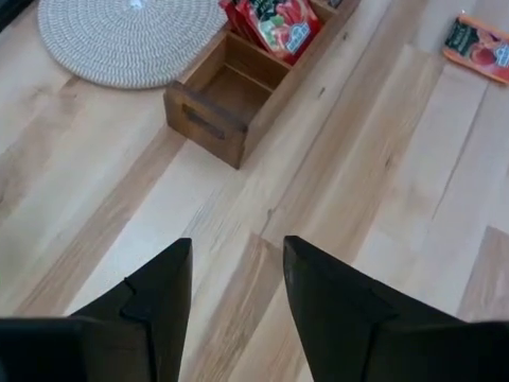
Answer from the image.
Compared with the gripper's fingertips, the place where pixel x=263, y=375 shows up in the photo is lower.
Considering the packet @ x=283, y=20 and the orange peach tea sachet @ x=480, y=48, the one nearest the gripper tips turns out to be the packet.
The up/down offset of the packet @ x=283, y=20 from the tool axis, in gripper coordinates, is 94 mm up.
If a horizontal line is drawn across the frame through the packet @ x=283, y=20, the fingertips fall below it.
